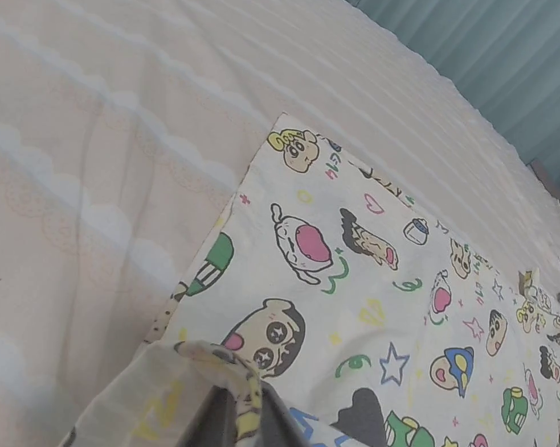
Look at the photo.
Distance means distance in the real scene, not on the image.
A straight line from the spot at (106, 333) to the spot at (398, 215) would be 24.1 cm long.
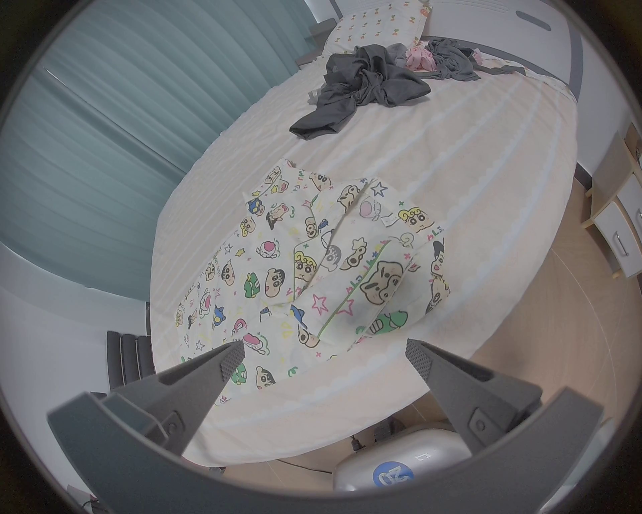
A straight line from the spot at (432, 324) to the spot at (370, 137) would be 35.0 cm long.
